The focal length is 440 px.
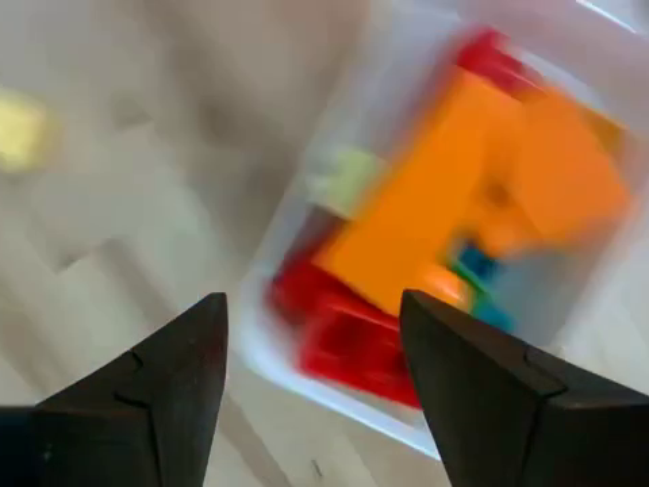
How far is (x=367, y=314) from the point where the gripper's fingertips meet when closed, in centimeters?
7.3

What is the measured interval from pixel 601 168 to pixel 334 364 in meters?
0.145

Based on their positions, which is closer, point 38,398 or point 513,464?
point 513,464

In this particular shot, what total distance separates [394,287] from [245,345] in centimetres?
11.3

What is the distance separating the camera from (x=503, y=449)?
0.075m

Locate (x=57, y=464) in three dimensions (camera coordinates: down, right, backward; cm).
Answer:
(2.0, -2.4, -3.7)

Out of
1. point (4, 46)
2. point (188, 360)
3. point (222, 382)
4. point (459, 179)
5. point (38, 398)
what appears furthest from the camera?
point (38, 398)

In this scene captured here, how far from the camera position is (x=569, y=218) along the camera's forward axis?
0.672 feet

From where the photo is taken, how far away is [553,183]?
0.643ft

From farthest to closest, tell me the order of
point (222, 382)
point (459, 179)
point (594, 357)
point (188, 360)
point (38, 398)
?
point (594, 357) > point (38, 398) > point (459, 179) > point (222, 382) > point (188, 360)

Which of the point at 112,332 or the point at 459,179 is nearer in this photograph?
the point at 459,179

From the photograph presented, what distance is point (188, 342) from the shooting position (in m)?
0.076

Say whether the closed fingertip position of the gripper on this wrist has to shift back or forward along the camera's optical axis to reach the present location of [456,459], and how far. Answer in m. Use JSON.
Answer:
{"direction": "back", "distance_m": 0.019}

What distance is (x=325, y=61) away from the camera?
0.235 meters

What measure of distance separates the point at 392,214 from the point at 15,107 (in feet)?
0.635

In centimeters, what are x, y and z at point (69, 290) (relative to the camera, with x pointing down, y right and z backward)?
(2.7, -14.7, -24.1)

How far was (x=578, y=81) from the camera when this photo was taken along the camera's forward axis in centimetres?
24.5

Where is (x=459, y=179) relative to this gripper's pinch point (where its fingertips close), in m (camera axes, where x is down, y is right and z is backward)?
(-0.043, 0.053, -0.068)

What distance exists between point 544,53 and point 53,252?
0.290m

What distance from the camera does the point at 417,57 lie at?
239 millimetres

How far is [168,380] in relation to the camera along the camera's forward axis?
6.3cm

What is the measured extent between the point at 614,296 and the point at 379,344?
0.533ft

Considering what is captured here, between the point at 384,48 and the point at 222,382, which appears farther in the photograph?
the point at 384,48

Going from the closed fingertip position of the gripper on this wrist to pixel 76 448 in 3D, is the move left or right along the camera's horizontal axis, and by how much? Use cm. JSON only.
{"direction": "left", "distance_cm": 2.3}

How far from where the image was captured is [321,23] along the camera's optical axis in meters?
0.233

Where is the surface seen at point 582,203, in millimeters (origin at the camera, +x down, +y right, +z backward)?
(-18, 112, -204)

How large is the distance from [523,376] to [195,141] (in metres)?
0.208
